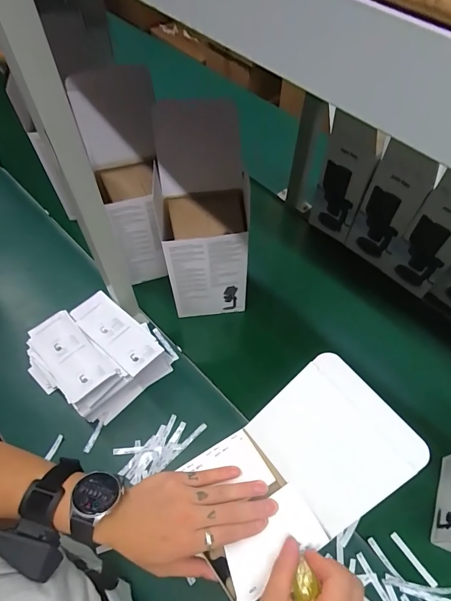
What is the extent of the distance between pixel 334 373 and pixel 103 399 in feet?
1.425

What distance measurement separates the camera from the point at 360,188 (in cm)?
79.0

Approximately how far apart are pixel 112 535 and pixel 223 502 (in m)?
0.113

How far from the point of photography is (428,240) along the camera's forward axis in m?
0.724

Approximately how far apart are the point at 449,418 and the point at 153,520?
0.593m

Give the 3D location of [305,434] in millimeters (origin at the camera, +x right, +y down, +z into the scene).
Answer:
(90, 152, 377)

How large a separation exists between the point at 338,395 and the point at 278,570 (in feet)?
0.588

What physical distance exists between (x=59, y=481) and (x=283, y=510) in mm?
235

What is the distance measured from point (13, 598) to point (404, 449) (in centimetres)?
37.4

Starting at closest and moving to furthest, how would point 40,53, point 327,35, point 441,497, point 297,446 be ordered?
point 327,35 < point 297,446 < point 40,53 < point 441,497

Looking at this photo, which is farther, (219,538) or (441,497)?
(441,497)

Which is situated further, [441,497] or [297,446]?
[441,497]

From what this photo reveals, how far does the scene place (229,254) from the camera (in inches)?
25.23

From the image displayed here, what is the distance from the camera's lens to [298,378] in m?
0.386

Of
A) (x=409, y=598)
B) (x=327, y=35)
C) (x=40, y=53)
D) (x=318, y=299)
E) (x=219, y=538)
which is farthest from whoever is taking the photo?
(x=318, y=299)

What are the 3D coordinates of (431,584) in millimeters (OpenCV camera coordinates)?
(318, 438, 482)

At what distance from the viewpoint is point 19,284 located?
951mm

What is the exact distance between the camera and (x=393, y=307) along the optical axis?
840mm

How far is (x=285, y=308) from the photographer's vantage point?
0.841m

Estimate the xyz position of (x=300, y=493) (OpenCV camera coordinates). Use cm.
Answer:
(8.2, 21.1, 35.7)

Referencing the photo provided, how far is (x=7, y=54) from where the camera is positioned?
407 millimetres

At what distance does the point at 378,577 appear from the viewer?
0.484 m

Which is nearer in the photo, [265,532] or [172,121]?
[265,532]
